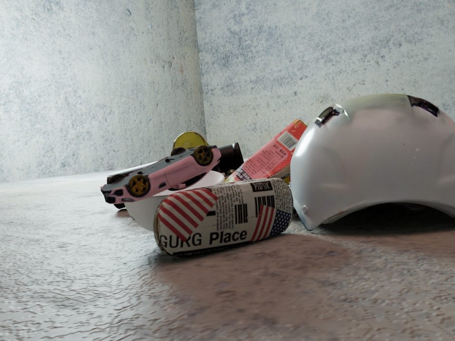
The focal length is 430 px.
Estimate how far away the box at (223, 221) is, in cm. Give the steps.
Opposite edges: (153, 228), (293, 204)
Physical size across the line of sight: about 14.3 cm
Apparent size = sqrt((293 - 153)^2 + (228 - 204)^2) = 142 px
Depth = focal length * physical size / apparent size = 430 * 14.3 / 142 = 43.3 cm
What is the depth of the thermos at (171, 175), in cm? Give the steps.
Opposite edges: (103, 196), (240, 150)
Physical size across the line of sight: about 26.5 cm
Apparent size = sqrt((240 - 103)^2 + (196 - 150)^2) = 145 px
Depth = focal length * physical size / apparent size = 430 * 26.5 / 145 = 78.6 cm
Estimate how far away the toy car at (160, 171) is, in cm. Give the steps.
Opposite edges: (104, 197), (221, 156)
Physical size across the line of sight: about 12.0 cm
Apparent size = sqrt((221 - 104)^2 + (197 - 156)^2) = 124 px
Depth = focal length * physical size / apparent size = 430 * 12.0 / 124 = 41.6 cm
